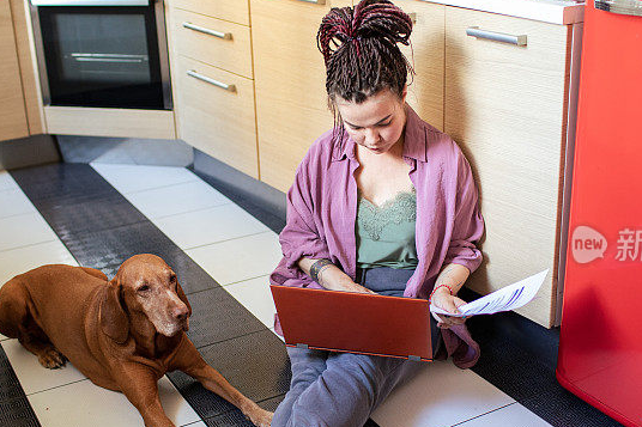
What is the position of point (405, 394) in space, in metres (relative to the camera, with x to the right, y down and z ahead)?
(0.20, 0.43, 2.01)

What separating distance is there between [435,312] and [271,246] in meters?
1.14

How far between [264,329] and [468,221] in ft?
2.17

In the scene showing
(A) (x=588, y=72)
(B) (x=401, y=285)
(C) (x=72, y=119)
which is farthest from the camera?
(C) (x=72, y=119)

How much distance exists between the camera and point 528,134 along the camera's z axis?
1.88 m

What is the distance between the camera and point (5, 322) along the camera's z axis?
2206mm

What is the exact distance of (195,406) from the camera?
201 centimetres

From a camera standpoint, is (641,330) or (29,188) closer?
(641,330)

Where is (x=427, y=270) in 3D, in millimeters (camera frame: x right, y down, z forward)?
(251, 136, 2015)

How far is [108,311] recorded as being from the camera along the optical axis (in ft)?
6.11

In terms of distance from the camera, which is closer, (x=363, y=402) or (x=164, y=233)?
(x=363, y=402)

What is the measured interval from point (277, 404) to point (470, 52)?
3.08 feet

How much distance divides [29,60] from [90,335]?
2027 millimetres

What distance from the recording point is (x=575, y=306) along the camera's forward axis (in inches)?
72.8

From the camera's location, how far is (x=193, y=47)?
11.0ft

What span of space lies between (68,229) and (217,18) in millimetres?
923

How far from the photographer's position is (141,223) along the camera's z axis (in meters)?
3.13

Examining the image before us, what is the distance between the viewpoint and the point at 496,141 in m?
1.97

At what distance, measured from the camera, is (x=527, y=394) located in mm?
1990

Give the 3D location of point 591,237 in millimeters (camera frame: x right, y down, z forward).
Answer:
(565, 50, 1766)

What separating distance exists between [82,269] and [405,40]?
3.27ft

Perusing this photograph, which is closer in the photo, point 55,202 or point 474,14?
point 474,14

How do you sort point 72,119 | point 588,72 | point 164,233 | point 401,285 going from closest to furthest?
point 588,72 < point 401,285 < point 164,233 < point 72,119
